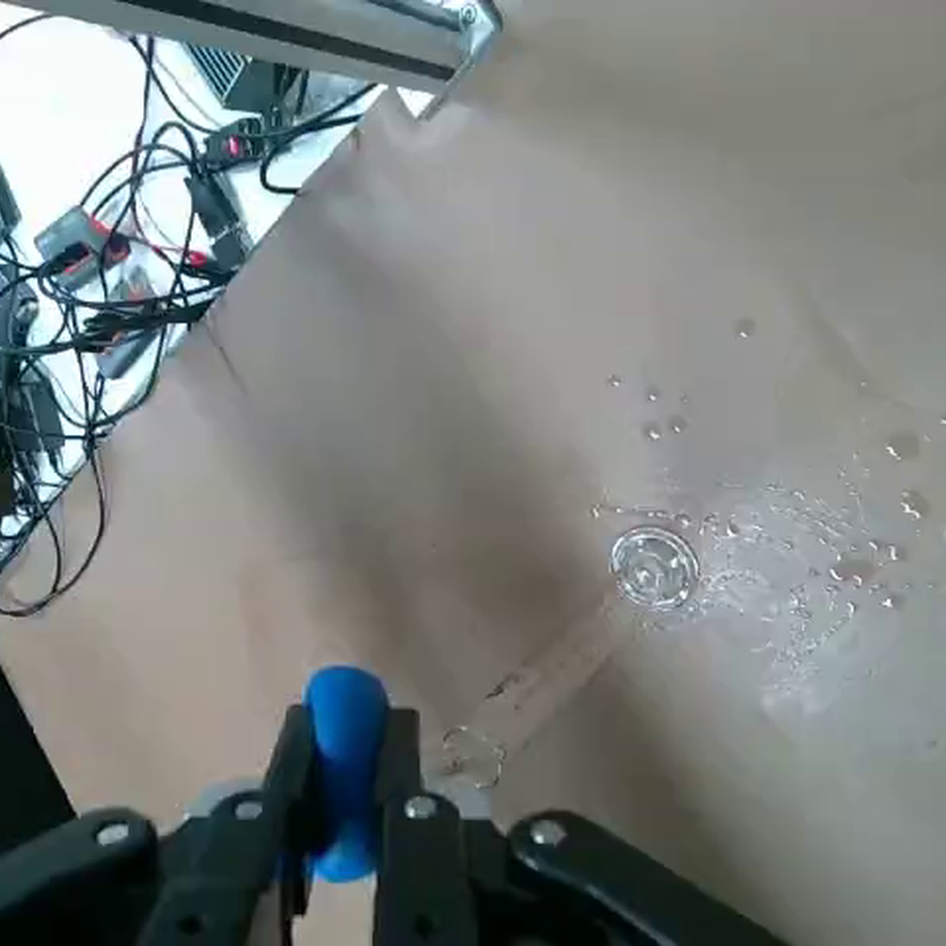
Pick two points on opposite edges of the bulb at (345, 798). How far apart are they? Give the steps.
Physical span ≈ 3.7 cm
Opposite edges: (345, 667), (345, 881)
Span in the image = 881 - 667 = 214 px
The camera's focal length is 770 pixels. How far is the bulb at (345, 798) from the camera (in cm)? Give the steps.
Depth = focal length · physical span / span in the image = 770 · 3.7 / 214 = 13.3 cm
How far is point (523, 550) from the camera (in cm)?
57.7
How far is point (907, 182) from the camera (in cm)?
38.1
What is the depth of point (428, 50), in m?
0.464
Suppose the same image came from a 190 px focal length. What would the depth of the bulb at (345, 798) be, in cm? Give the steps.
Depth = focal length · physical span / span in the image = 190 · 3.7 / 214 = 3.3 cm
